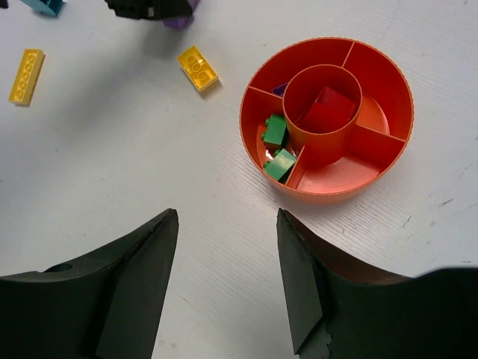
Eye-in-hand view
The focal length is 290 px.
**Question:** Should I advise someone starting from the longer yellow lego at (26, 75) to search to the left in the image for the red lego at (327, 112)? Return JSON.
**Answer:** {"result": "no"}

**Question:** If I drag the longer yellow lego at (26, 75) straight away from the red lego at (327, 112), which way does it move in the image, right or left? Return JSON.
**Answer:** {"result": "left"}

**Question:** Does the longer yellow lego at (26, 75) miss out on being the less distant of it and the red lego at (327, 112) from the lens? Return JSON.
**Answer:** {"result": "yes"}

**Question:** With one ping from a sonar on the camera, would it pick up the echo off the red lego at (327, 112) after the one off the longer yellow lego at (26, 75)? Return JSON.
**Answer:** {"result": "no"}

